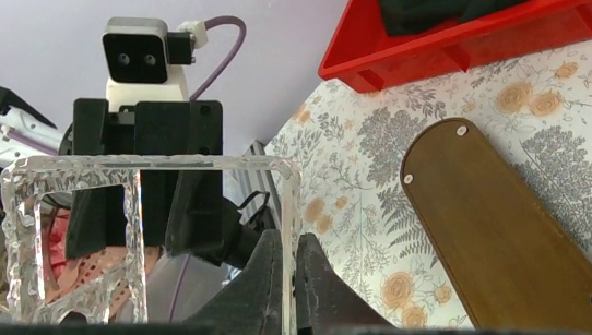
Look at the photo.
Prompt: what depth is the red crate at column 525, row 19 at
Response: 44.2 centimetres

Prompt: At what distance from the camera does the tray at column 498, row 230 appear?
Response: 40.4 centimetres

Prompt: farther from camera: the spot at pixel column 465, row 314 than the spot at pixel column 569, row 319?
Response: Yes

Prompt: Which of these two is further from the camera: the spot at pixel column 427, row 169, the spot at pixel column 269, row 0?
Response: The spot at pixel column 269, row 0

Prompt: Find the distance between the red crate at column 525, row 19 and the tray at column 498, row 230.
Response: 20.1 centimetres

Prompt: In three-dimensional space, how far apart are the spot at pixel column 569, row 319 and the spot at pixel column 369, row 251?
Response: 24.9 centimetres

